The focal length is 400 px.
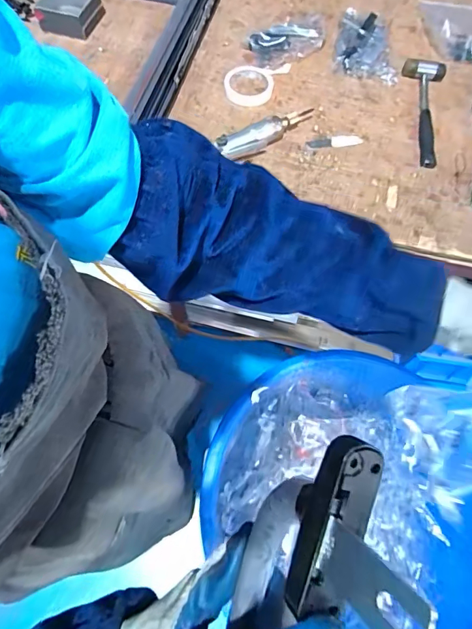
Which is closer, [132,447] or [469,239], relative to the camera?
[132,447]

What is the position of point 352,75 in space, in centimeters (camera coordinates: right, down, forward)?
(24.0, -49.3, 76.5)

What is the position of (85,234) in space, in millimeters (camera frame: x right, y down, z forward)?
(-96, -52, 250)

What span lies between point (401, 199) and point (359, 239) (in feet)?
1.493

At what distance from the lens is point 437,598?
71.7cm

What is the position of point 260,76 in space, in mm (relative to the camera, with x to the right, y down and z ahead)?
(51, -488, 760)

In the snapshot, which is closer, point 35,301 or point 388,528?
point 35,301

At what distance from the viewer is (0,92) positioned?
0.559 feet

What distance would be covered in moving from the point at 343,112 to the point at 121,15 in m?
0.546

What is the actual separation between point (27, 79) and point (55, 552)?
0.400 meters

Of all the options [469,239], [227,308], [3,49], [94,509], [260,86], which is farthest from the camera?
[227,308]

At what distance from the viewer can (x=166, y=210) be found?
0.252 metres

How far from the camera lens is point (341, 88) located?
29.54 inches

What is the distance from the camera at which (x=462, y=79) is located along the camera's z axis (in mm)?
779

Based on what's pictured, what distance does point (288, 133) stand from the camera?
27.91 inches

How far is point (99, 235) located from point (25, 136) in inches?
2.98

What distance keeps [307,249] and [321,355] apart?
49.3cm

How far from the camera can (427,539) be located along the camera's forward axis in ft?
2.547

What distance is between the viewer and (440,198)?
66.9 cm

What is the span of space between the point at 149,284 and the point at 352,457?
0.193 metres

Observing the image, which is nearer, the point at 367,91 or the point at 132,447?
the point at 132,447

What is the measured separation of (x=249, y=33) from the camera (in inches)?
31.29

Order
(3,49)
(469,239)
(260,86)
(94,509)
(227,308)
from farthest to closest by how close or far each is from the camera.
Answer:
(227,308) → (260,86) → (469,239) → (94,509) → (3,49)
